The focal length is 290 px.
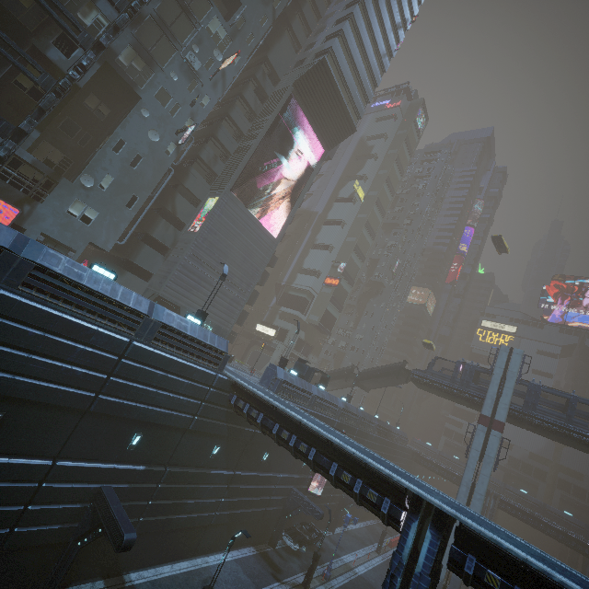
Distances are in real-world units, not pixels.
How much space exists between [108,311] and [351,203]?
5437 cm

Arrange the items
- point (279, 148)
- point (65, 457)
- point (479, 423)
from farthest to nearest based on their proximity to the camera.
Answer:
point (279, 148) > point (479, 423) > point (65, 457)

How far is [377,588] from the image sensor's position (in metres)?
28.0

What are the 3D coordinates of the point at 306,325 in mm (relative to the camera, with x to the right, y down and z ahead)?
(2422, 6010, 57406)

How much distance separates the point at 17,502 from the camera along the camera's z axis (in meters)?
12.4

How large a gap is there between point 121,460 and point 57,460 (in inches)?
116

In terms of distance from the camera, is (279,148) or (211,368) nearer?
(211,368)

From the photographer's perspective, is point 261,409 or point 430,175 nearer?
point 261,409

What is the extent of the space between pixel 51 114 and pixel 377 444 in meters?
49.6

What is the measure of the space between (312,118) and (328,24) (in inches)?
466

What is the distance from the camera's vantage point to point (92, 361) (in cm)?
1352

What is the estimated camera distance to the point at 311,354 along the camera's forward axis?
5966cm

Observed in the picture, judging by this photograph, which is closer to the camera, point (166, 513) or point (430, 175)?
point (166, 513)

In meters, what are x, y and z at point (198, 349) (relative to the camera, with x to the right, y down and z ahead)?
(-5.95, 3.39, 18.22)

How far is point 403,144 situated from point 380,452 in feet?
207

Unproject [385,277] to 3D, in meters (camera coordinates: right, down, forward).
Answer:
(21.24, -3.99, 69.00)

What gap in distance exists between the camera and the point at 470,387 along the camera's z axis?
111ft

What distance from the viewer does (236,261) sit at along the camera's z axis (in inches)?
1254

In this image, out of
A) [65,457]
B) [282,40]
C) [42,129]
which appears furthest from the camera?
[282,40]

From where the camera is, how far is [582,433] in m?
27.1

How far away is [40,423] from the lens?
1266 centimetres

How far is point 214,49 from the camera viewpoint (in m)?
27.5

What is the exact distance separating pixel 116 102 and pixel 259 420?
29464 mm
